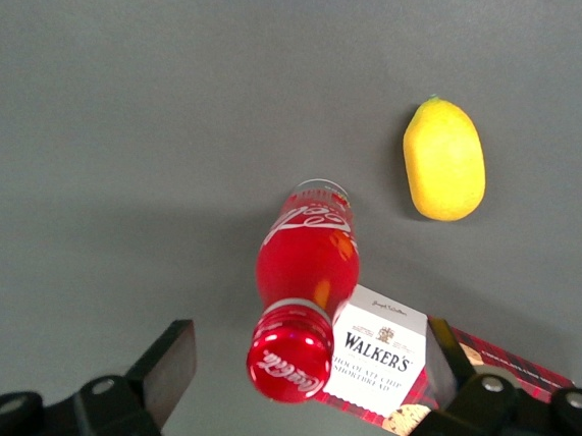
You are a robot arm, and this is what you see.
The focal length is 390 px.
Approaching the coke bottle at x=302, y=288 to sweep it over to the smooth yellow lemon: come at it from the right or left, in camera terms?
left
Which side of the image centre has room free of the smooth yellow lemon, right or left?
left
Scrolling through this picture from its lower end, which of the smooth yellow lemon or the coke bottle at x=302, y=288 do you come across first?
the coke bottle
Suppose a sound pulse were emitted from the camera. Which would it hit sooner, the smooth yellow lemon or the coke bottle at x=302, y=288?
the coke bottle
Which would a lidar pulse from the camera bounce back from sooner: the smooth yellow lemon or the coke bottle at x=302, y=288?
the coke bottle
